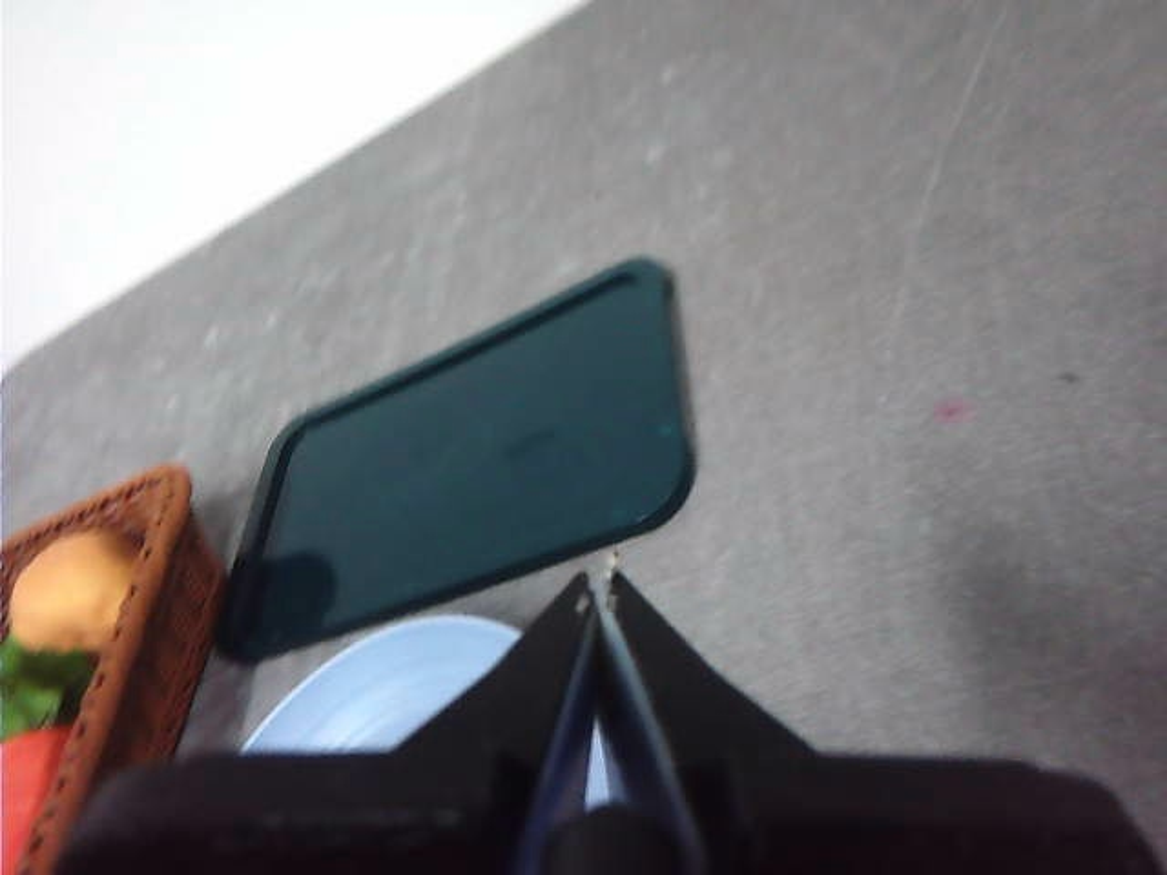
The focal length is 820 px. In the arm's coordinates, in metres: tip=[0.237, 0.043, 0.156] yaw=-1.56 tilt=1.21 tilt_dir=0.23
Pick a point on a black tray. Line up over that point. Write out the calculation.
Black tray: pixel (473, 458)
Going straight down, the gripper lands: below the image
Gap right in the image ≈ -0.141 m
Gap up in the image ≈ 0.206 m
Image right, in the arm's axes = (cos(yaw), sin(yaw)) = (cos(-1.56), sin(-1.56)) = (0.011, -1.000)
Image up, in the arm's axes = (-sin(yaw), cos(yaw)) = (1.000, 0.011)
Move = gap right × image right + gap up × image up = -0.141 × (0.011, -1.000) + 0.206 × (1.000, 0.011) = (0.204, 0.143) m
New position = tip + move = (0.237, 0.043) + (0.204, 0.143) = (0.441, 0.186) m
Length of the move = √(0.204² + 0.143²) = 0.249 m
Already lined up (within 0.02 m)? 0.249 ≥ 0.02, so no
